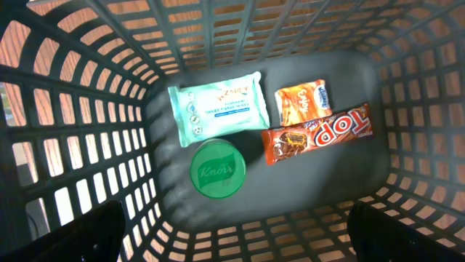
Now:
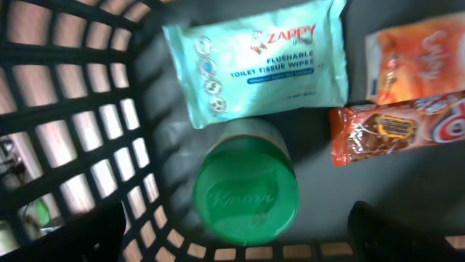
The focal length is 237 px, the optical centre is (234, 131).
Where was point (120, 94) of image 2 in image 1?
[136, 125]
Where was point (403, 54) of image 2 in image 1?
[290, 99]
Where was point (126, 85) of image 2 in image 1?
[140, 120]
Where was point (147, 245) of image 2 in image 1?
[152, 224]
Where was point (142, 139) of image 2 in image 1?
[147, 154]
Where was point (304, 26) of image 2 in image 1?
[242, 87]
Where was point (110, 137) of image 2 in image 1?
[134, 147]
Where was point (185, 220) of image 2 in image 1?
[173, 216]
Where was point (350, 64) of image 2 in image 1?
[268, 106]
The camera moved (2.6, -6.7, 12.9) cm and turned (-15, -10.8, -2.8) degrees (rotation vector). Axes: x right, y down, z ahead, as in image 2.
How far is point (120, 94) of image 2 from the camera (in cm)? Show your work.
Match in image 1: (136, 125)
Lens distortion: small
Corrected for the turn = (136, 125) rotated by (15, 10.8, 2.8) degrees = (184, 59)
Shift in x = 184 − 120 = 64 px
Pixels from centre = 184 − 234 = -50 px
Depth = (focal length × move right − pixels from centre × move ahead) / shift = (237 × 2.6 − (-50) × 12.9) / 64 = (616.2 − (-645)) / 64 = 1261.2 / 64 = 19.7 cm
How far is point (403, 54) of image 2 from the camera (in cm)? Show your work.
Match in image 1: (290, 99)
Lens distortion: small
Corrected for the turn = (290, 99) rotated by (15, 10.8, 2.8) degrees = (350, 31)
Shift in x = 350 − 403 = -53 px
Pixels from centre = 350 − 234 = 116 px
Depth = (focal length × move right − pixels from centre × move ahead) / shift = (237 × 2.6 − 116 × 12.9) / (-53) = (616.2 − 1496.4) / (-53) = -880.2 / (-53) = 16.6 cm
